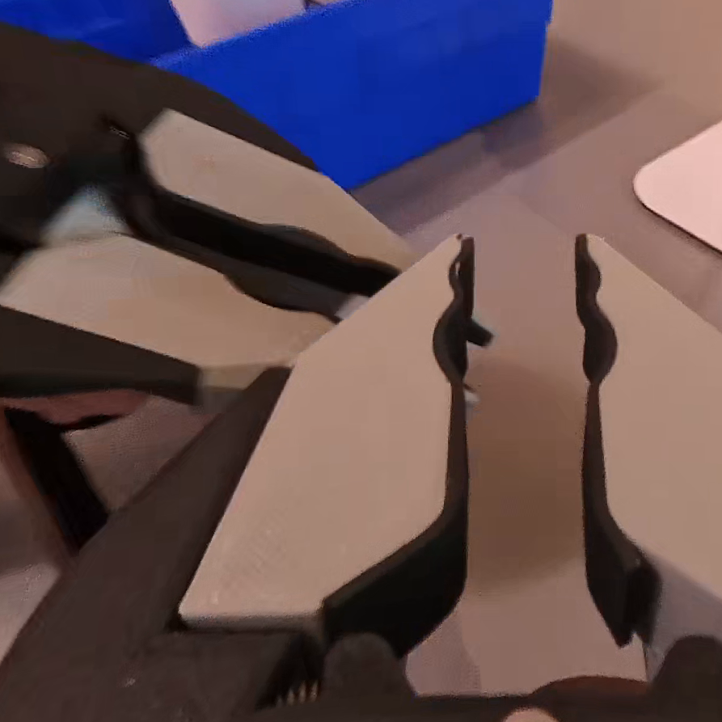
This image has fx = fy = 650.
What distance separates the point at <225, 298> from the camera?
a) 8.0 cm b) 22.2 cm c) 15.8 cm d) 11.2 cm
c
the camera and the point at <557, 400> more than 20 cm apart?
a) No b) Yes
b
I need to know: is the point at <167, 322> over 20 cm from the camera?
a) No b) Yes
a
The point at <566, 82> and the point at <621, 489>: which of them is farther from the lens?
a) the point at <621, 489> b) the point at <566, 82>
b
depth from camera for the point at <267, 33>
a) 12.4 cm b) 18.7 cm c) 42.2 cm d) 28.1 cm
d
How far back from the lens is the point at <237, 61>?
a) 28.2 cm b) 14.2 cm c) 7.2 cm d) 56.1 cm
a
